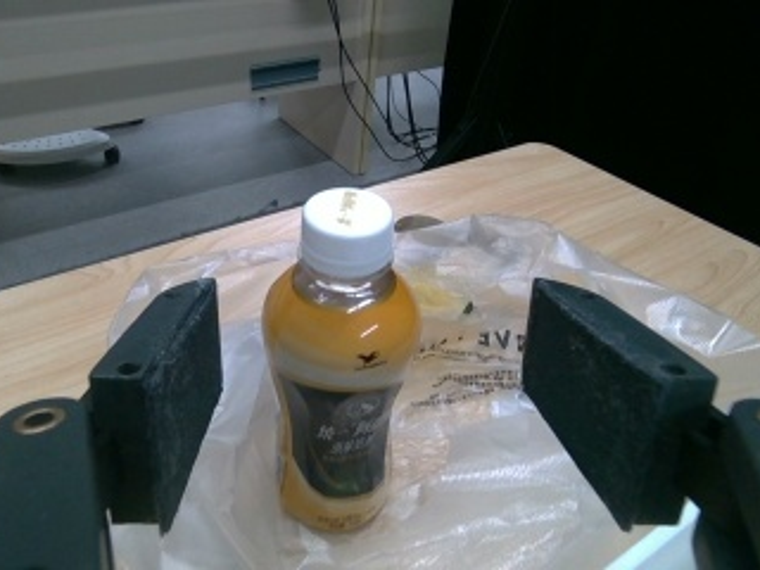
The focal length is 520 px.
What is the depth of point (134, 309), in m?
0.227
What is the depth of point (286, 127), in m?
2.045
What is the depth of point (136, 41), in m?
1.204
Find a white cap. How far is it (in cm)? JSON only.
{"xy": [347, 238], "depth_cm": 15.6}
